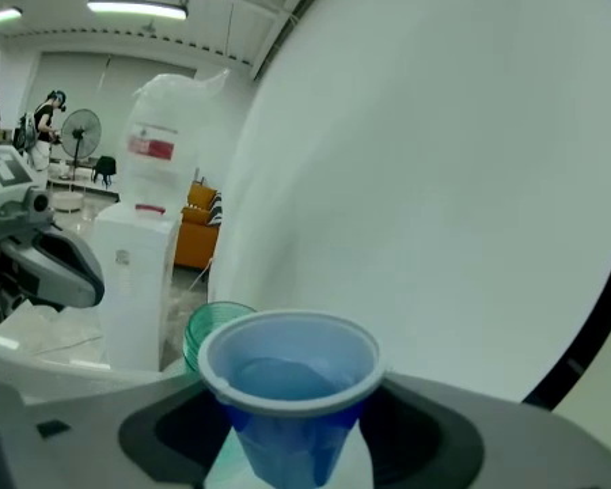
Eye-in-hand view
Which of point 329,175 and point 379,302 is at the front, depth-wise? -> Point 379,302
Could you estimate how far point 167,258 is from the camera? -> 71.6cm
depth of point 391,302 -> 15.6cm
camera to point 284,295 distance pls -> 32.8cm
